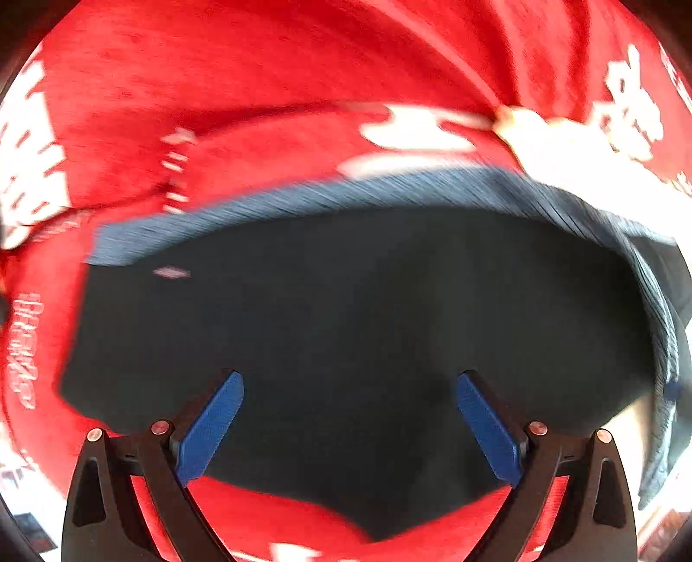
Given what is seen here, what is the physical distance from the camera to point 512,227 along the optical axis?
149mm

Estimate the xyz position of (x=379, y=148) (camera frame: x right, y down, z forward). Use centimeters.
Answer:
(2.7, -11.9, 19.4)

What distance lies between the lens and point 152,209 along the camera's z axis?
8.70 inches

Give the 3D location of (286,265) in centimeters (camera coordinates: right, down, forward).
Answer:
(-3.5, -1.7, 15.3)

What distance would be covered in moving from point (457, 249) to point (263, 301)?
0.117m

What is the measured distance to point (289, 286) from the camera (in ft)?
0.488

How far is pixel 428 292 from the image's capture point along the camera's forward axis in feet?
0.456

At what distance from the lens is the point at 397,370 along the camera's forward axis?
12.7 centimetres

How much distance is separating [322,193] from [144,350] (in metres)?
0.165

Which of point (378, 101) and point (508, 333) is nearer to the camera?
point (508, 333)

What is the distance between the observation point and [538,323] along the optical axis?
12.6 centimetres

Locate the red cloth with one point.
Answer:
(216, 65)

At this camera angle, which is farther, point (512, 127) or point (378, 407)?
point (512, 127)

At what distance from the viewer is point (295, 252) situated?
0.155 m

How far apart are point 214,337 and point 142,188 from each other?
227 millimetres

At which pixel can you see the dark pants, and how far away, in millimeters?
[346, 324], 138 millimeters

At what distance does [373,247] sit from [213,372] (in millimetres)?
119

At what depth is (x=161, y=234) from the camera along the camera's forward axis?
0.173m

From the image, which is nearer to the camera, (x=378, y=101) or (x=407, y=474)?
(x=407, y=474)
